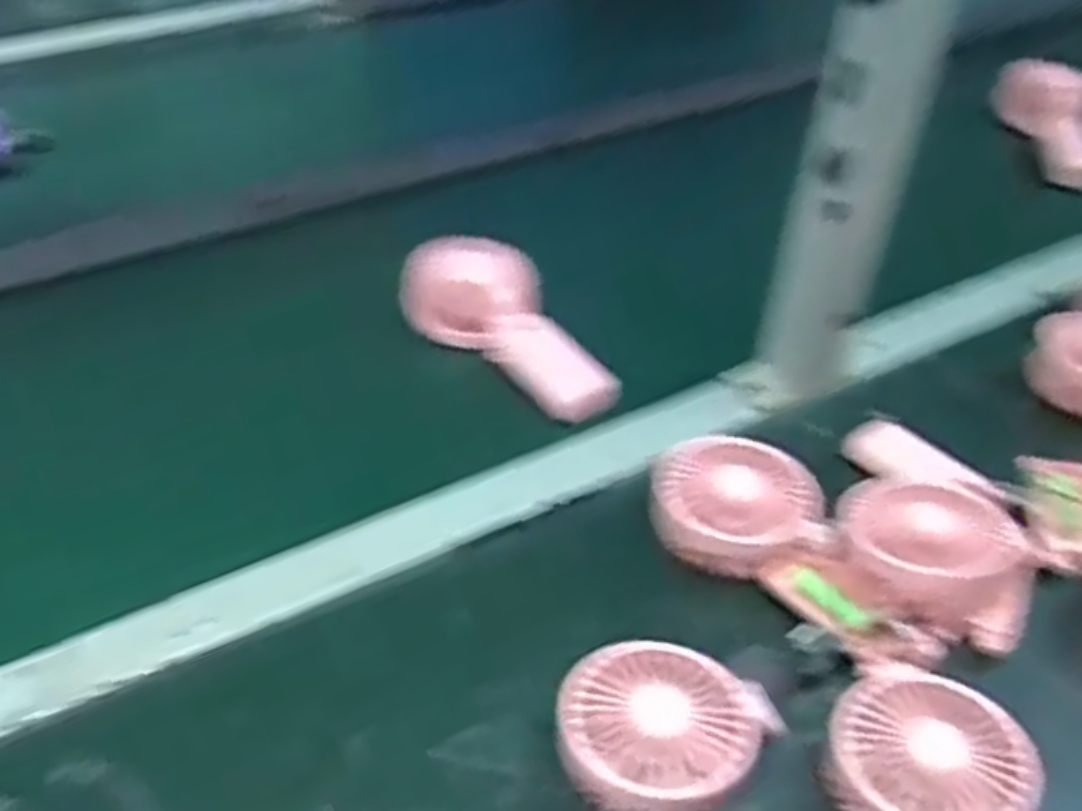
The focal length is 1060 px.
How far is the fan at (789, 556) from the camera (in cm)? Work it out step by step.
Opposite edges: (650, 475), (947, 646)
Real span ≈ 19.3 cm
Apparent span = √((947 - 650)² + (646 - 475)²) = 343 px
Depth = focal length × real span / apparent span = 1060 × 19.3 / 343 = 59.6 cm
